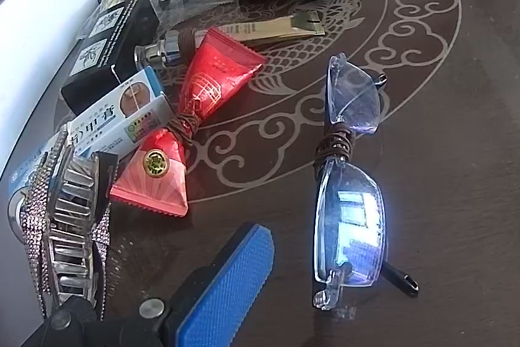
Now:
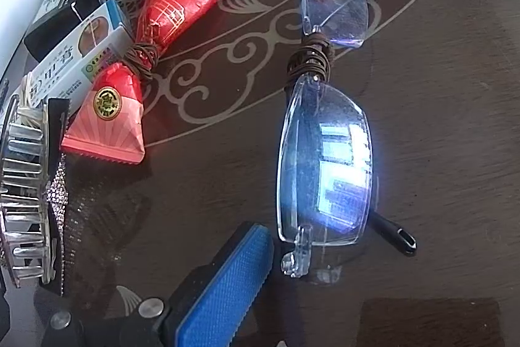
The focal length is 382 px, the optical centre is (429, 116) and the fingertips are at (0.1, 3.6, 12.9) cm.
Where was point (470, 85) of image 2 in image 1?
[462, 165]
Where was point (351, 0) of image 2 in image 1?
[365, 91]
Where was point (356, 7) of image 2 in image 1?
[369, 98]
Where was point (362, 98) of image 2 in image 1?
[375, 172]
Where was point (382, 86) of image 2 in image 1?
[391, 164]
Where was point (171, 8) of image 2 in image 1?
[210, 85]
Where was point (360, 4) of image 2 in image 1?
[372, 95]
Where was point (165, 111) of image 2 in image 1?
[203, 173]
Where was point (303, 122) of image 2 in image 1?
[328, 191]
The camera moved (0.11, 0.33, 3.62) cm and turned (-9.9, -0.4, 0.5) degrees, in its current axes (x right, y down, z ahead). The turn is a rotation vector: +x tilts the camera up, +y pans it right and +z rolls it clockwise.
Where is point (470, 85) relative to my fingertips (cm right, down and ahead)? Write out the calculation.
In image 1: (462, 165)
Lens distortion: too large to triangulate
Depth: about 14.4 cm
Right of the camera = (x - centre x) * depth / focal length = (470 - 429) * 14.4 / 382 = 1.5 cm
Down from the camera = (y - centre y) * depth / focal length = (85 - 116) * 14.4 / 382 = -1.2 cm
From the fingertips = (right, down, depth) - fingertips = (1.5, -1.2, 14.4) - (0.1, 3.6, 12.9) = (1.4, -4.8, 1.5) cm
Between the fingers? no
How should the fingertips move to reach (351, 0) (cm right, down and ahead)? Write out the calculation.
In image 1: (365, 91)
Lens distortion: too large to triangulate
Depth: about 14.6 cm
Right of the camera: about -3.1 cm
Down from the camera: about -4.7 cm
From the fingertips = (right, down, depth) - fingertips = (-3.1, -4.7, 14.6) - (0.1, 3.6, 12.9) = (-3.2, -8.3, 1.7) cm
Between the fingers? no
